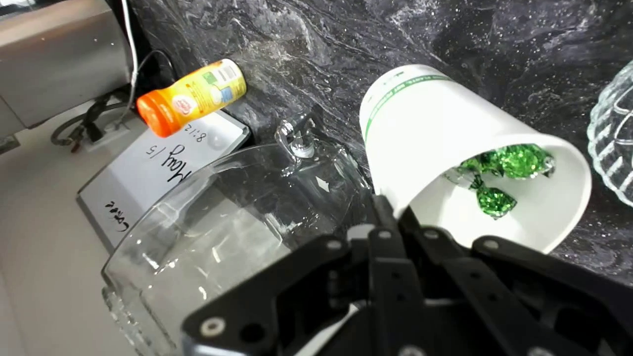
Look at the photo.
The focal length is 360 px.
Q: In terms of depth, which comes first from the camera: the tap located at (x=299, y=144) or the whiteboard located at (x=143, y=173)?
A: When the tap located at (x=299, y=144) and the whiteboard located at (x=143, y=173) are compared by distance to the camera, the closer is the tap.
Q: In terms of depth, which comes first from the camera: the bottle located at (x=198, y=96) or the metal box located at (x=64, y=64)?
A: When the bottle located at (x=198, y=96) and the metal box located at (x=64, y=64) are compared by distance to the camera, the closer is the bottle.
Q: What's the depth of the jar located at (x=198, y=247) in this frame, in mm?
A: The depth of the jar located at (x=198, y=247) is 438 mm.
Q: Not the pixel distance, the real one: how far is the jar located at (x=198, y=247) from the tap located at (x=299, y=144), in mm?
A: The direct distance between the jar located at (x=198, y=247) and the tap located at (x=299, y=144) works out to 185 mm.
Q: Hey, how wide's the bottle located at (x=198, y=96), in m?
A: In reality, the bottle located at (x=198, y=96) is 0.070 m wide.
